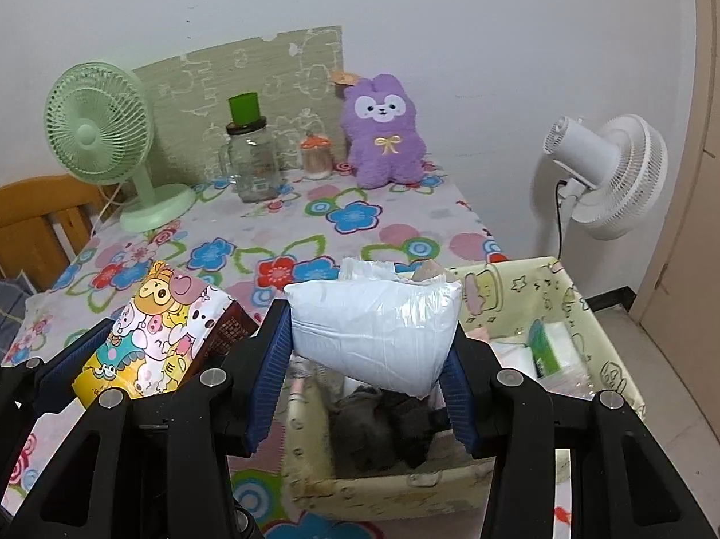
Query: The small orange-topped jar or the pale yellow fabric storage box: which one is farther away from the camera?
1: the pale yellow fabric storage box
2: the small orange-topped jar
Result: 2
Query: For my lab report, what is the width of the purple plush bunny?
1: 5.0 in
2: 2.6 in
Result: 1
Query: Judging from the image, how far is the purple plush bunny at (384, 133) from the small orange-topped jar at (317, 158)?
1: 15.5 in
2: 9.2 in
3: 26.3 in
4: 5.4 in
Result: 4
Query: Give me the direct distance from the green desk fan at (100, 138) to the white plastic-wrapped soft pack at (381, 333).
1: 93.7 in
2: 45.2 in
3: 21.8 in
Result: 3
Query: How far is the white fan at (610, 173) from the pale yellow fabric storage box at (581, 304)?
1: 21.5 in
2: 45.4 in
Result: 1
